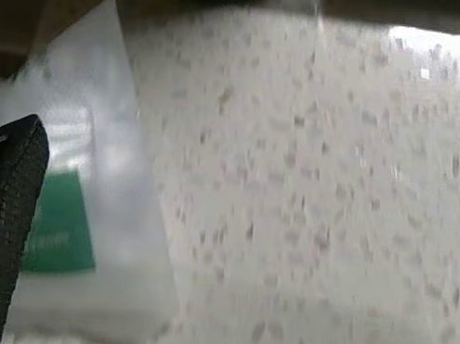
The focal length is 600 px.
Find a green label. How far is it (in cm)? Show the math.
Pixel: (57, 253)
Edge pixels: (50, 172), (58, 273)
Size in the image = sqrt((58 - 50)^2 + (273 - 172)^2) = 101 px
Real size: about 2.7 cm
Distance = focal length * real size / size in the image = 600 * 2.7 / 101 = 16.0 cm
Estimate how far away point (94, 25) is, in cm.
16.1
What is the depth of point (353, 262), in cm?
17.0
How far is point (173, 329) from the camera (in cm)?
17.3
